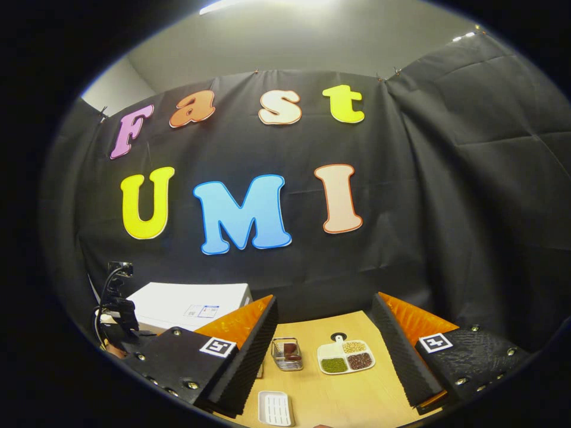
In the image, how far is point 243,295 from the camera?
0.500m

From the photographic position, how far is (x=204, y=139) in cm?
68.4

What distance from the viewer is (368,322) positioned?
53.2 centimetres

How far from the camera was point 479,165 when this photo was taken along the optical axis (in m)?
0.365

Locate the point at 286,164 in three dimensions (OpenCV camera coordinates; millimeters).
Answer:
(1, -214, 719)

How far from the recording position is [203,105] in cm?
67.6

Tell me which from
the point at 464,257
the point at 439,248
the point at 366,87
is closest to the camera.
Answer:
the point at 464,257

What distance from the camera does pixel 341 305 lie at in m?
0.690

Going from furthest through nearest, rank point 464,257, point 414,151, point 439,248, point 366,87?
1. point 366,87
2. point 414,151
3. point 439,248
4. point 464,257

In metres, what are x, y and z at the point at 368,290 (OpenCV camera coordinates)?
(0.342, 0.378, 0.701)

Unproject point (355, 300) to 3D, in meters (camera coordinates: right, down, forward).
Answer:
(0.283, 0.419, 0.694)

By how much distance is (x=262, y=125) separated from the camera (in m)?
0.712

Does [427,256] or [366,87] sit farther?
[366,87]

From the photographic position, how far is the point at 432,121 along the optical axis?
52.3 cm

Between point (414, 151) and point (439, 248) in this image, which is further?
point (414, 151)

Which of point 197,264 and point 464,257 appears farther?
point 197,264

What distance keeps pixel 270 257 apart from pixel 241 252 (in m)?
0.112

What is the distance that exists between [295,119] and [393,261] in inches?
31.92

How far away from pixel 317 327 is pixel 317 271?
24.8 centimetres

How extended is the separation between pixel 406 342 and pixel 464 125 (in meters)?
0.791

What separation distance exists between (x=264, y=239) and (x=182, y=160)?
0.497 metres

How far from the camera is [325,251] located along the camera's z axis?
71.3cm

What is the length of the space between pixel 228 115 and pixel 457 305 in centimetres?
128.9
